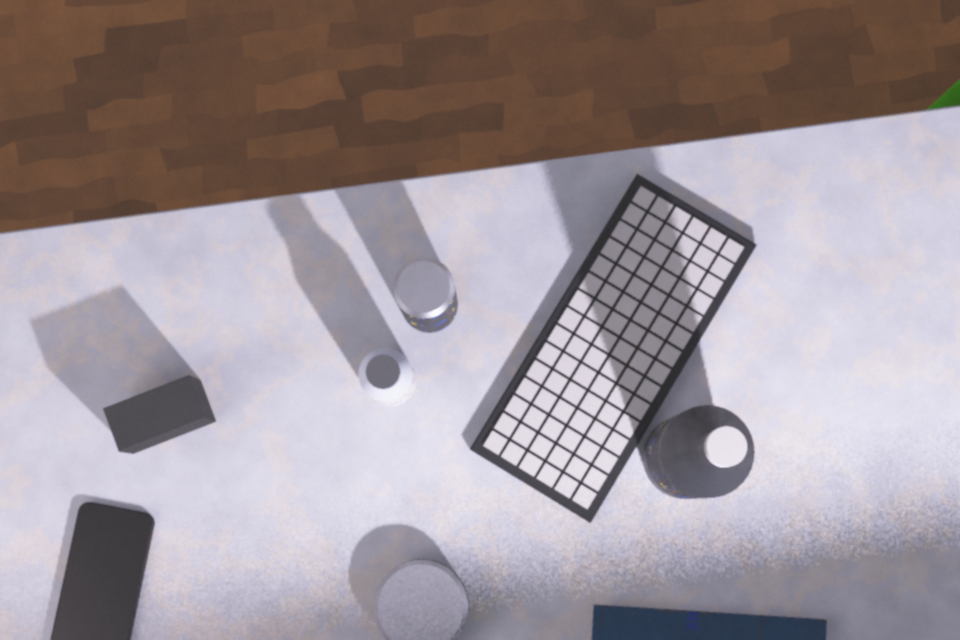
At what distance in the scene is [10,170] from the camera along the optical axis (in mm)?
2542

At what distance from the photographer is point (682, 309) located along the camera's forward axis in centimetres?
158.6

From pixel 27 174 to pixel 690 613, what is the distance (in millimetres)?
1390

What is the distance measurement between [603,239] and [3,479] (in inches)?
23.58

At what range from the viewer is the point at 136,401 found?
5.033 ft

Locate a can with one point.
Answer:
[426, 294]

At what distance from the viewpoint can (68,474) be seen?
5.222ft

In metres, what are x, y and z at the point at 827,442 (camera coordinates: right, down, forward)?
(0.321, 0.113, 1.588)

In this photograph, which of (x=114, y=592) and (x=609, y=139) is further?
(x=609, y=139)

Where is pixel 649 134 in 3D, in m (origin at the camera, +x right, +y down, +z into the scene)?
(0.250, -0.274, 2.539)

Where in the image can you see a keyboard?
[613,348]

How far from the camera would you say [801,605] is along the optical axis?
1.572 metres

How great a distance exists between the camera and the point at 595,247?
1.596 meters

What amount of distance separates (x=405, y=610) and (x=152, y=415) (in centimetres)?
28.6

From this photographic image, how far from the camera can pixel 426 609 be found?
5.054 ft

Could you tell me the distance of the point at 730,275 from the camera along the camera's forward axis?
1.592 metres

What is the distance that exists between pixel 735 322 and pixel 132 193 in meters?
1.215

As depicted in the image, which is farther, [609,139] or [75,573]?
[609,139]
